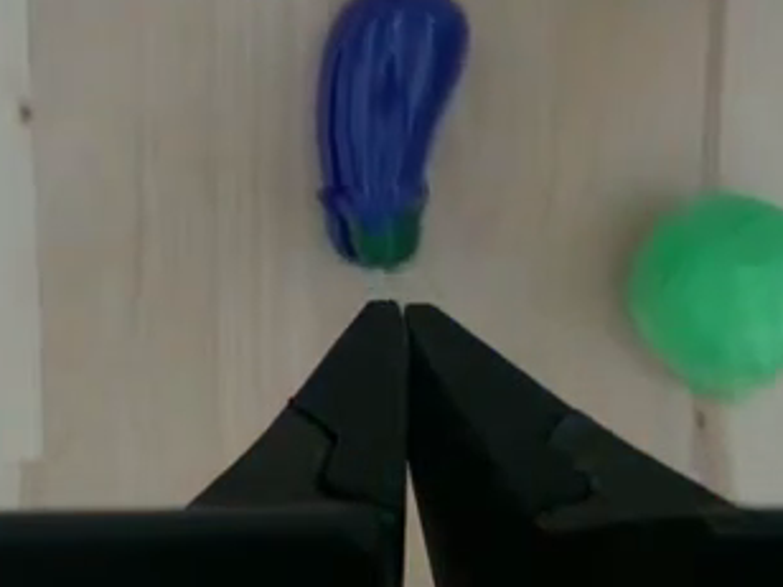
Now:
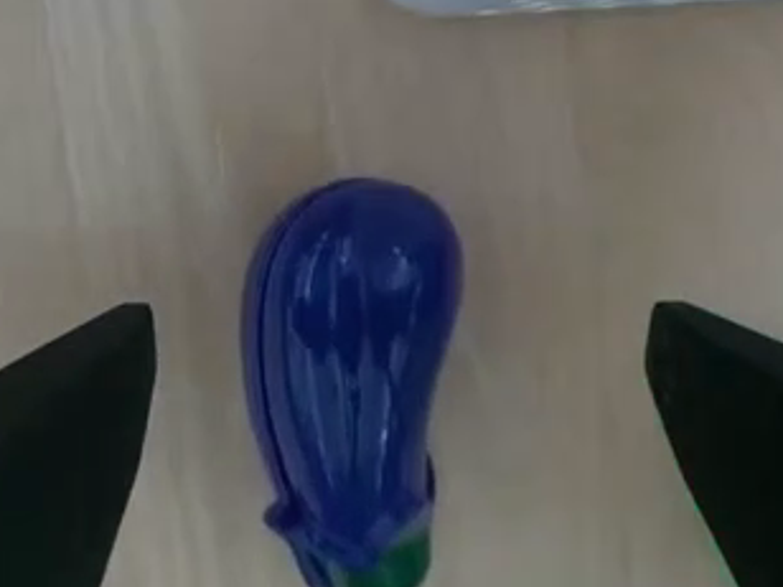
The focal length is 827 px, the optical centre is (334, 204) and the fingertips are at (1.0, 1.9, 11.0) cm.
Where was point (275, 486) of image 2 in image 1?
[327, 177]
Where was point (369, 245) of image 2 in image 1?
[411, 14]
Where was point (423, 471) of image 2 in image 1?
[423, 181]
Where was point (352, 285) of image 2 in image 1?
[397, 48]
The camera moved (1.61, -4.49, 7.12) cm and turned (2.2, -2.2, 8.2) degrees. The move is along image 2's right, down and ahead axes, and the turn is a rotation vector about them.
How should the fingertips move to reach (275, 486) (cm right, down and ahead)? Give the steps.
In image 1: (327, 177)
Lens distortion: small
Corrected for the turn = (327, 177) rotated by (-2.2, 2.2, -8.2) degrees = (357, 208)
Shift in y = 208 - 486 = -278 px
Pixels from centre = 208 - 204 = 4 px
Depth = (focal length * move down - pixels from centre * move ahead) / shift = (827 * (-4.49) - 4 * 7.12) / (-278) = (-3713.23 - 28.48) / (-278) = -3741.71 / (-278) = 13.5 cm
Right of the camera = (x - centre x) * depth / focal length = (275 - 334) * 13.5 / 827 = -1.0 cm
Down from the camera = (y - centre y) * depth / focal length = (486 - 204) * 13.5 / 827 = 4.6 cm
From the fingertips = (right, down, depth) - fingertips = (-1.0, 4.6, 13.5) - (1.0, 1.9, 11.0) = (-2.0, 2.7, 2.5) cm
Would closing now pinch that exact spot? no
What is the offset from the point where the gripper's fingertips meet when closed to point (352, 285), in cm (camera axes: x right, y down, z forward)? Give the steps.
In image 1: (397, 48)
Lens distortion: small
Corrected for the turn = (397, 48) rotated by (-2.2, 2.2, -8.2) degrees = (408, 71)
Shift in y = 71 - 285 = -214 px
Pixels from centre = 71 - 204 = -133 px
Depth = (focal length * move down - pixels from centre * move ahead) / shift = (827 * (-4.49) - (-133) * 7.12) / (-214) = (-3713.23 - (-946.96)) / (-214) = -2766.27 / (-214) = 12.9 cm
Right of the camera = (x - centre x) * depth / focal length = (352 - 334) * 12.9 / 827 = 0.3 cm
Down from the camera = (y - centre y) * depth / focal length = (285 - 204) * 12.9 / 827 = 1.3 cm
From the fingertips = (right, down, depth) - fingertips = (0.3, 1.3, 12.9) - (1.0, 1.9, 11.0) = (-0.7, -0.6, 1.9) cm
Would closing now pinch that exact spot? no
